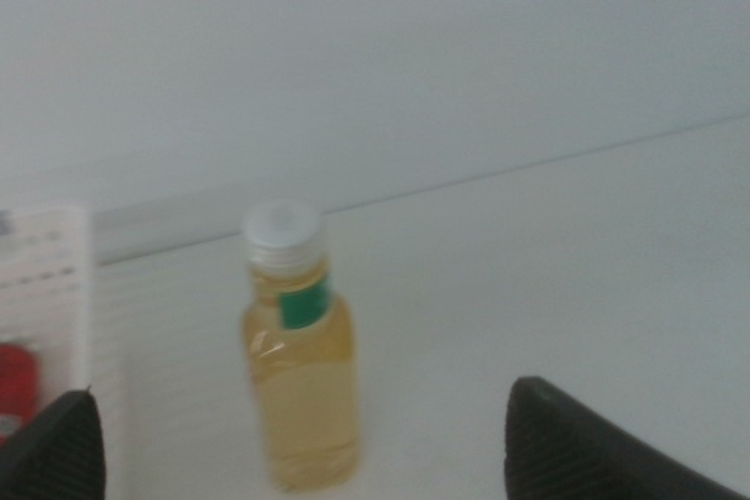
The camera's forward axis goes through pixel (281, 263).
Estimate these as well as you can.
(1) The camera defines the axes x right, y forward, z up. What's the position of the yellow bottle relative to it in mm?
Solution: (11, 341, -56)
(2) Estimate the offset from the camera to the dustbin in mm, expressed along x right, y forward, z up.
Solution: (-179, 481, -11)
